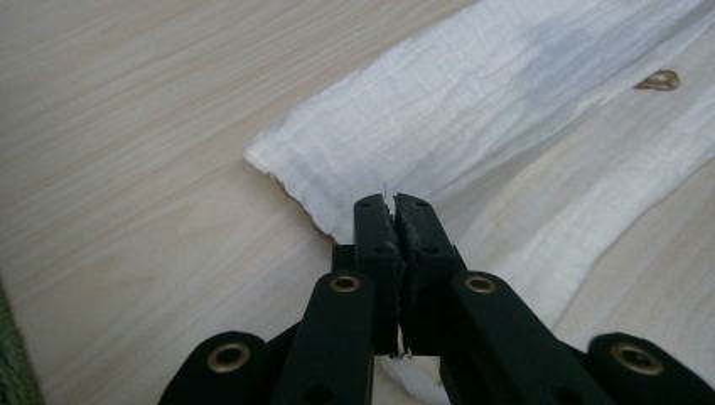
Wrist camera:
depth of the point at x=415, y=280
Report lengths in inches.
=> about 3.1 in
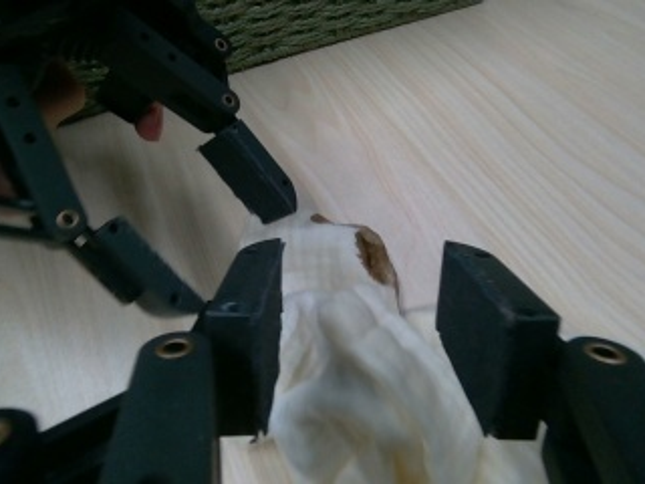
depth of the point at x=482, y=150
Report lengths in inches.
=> about 9.9 in
